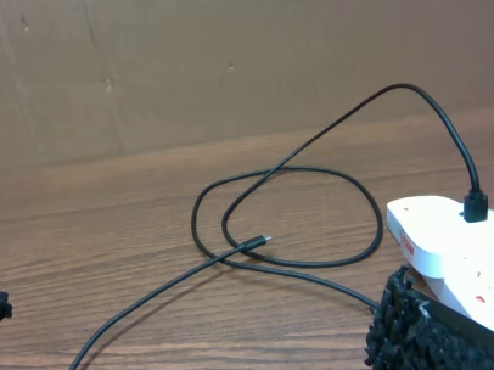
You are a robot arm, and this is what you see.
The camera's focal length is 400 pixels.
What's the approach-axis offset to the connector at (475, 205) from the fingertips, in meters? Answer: About 0.162 meters.
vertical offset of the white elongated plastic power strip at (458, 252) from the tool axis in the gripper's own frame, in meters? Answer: Down by 0.098 meters.
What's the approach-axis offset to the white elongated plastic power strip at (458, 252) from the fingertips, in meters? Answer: About 0.143 meters.
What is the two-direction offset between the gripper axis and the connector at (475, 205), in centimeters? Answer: Right by 19.7 centimeters and down by 7.3 centimeters.
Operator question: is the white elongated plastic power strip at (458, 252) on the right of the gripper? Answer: Yes.
